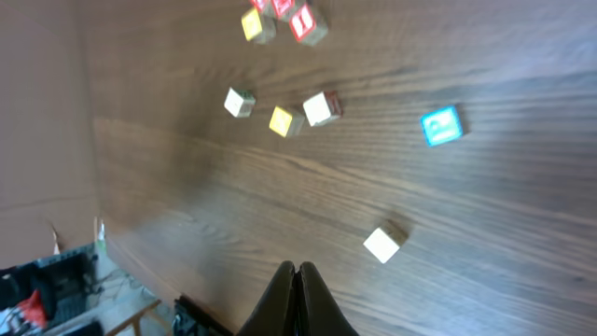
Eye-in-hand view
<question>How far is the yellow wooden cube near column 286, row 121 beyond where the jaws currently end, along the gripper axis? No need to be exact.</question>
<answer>12 in</answer>
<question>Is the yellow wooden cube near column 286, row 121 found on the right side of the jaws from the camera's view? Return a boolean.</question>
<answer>False</answer>
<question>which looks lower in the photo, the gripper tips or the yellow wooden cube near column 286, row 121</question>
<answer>The gripper tips</answer>
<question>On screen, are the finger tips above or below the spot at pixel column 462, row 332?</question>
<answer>Above</answer>
